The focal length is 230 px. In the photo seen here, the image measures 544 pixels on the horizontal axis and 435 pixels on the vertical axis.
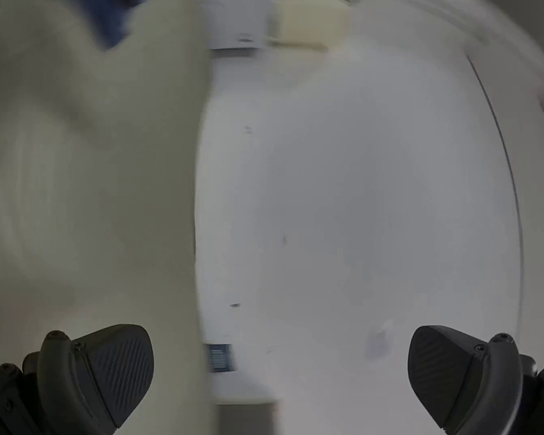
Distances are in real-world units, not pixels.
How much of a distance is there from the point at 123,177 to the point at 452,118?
209.3 cm

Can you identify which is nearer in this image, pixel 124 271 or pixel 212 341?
pixel 124 271

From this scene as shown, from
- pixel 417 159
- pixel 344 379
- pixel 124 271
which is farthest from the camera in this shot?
pixel 417 159

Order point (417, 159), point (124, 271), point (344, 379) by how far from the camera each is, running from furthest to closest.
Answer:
point (417, 159) → point (344, 379) → point (124, 271)

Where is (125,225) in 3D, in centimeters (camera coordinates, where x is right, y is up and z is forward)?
(-34.1, -1.9, 46.7)

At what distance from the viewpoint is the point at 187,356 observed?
0.747m

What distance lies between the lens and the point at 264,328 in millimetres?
1108

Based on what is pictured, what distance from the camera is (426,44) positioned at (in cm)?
143.9

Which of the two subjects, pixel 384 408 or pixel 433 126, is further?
pixel 433 126

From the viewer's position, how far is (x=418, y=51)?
141.6cm

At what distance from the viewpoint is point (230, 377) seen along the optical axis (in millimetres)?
1058

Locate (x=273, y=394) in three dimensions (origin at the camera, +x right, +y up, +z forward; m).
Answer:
(-0.007, -0.999, 1.044)

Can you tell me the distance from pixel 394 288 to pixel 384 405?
0.827m

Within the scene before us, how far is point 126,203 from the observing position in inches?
18.41

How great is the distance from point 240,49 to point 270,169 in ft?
3.156

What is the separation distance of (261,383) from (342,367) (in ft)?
1.521

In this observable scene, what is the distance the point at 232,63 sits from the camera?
131.0cm

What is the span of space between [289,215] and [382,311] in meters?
0.764

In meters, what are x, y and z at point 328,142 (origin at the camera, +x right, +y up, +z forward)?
(0.322, 0.436, 1.253)

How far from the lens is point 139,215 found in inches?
20.91

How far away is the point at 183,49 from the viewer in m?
0.613

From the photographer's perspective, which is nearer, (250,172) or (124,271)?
(124,271)

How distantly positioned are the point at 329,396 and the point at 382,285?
29.18 inches
